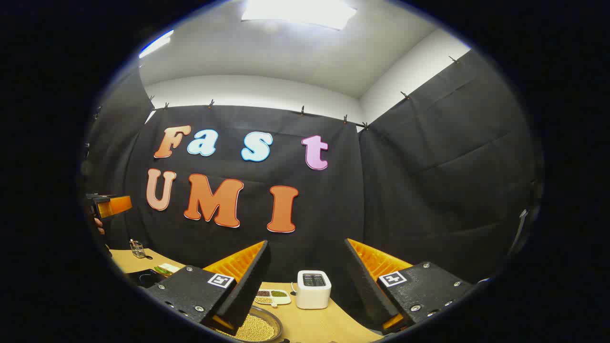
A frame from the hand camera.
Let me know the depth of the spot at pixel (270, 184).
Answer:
0.894 m
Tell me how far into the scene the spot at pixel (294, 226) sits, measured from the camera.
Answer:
0.853 m
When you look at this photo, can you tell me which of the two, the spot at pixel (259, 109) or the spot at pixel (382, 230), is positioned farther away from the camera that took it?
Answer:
the spot at pixel (259, 109)
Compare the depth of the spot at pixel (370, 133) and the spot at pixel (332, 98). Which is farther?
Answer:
the spot at pixel (332, 98)
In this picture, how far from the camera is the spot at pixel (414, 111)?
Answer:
0.787 m
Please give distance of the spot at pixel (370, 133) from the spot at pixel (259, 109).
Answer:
0.977 m
